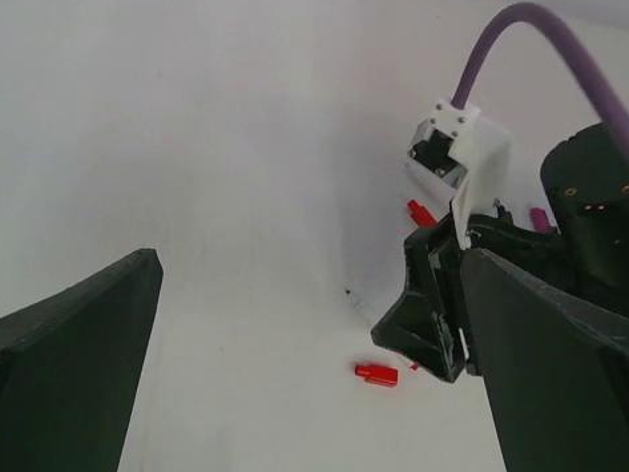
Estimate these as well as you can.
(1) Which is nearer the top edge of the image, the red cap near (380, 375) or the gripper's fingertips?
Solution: the gripper's fingertips
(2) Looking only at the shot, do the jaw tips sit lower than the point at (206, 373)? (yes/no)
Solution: no
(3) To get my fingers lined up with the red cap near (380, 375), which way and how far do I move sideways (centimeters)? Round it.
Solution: 6 right
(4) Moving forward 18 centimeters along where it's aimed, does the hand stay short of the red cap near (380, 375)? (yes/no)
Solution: no
